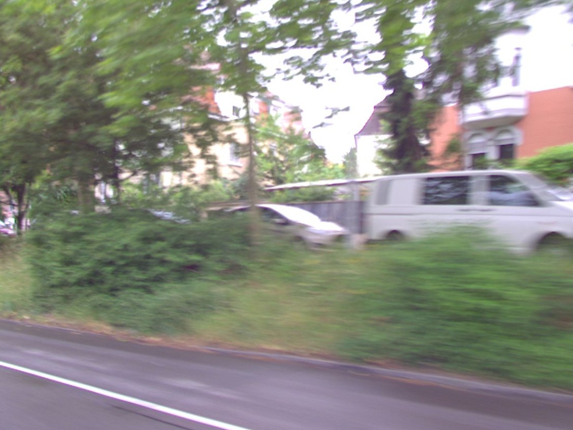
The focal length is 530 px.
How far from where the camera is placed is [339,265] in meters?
9.65

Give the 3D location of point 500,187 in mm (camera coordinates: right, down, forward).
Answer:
(4359, -530, 11401)

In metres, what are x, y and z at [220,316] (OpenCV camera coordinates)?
(-1.18, 1.75, 9.34)

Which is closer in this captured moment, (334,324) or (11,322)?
(334,324)

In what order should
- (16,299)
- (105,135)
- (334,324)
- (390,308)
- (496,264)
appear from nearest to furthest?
(496,264) < (390,308) < (334,324) < (105,135) < (16,299)

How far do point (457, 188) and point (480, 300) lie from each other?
21.3 ft

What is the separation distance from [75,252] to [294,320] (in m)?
5.74

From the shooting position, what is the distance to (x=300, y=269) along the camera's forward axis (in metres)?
10.5

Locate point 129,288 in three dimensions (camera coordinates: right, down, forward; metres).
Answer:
(-3.41, 1.53, 11.14)

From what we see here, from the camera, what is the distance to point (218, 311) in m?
9.47

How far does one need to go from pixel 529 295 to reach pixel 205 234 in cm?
689

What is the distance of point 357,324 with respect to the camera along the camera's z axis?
799 centimetres

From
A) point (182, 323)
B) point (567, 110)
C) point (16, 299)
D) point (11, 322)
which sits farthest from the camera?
point (567, 110)

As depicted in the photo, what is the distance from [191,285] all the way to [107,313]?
2.50 m

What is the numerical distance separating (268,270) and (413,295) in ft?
13.7

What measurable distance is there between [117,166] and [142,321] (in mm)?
4768

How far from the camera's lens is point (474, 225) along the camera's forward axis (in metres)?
10.3

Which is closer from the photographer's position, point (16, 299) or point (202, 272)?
point (202, 272)

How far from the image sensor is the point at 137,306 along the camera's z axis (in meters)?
10.5

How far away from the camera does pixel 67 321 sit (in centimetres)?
1166

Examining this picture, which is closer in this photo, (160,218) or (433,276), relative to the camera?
(433,276)

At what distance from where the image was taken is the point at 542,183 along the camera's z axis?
33.2 ft

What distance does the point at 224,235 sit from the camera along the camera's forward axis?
11080 mm
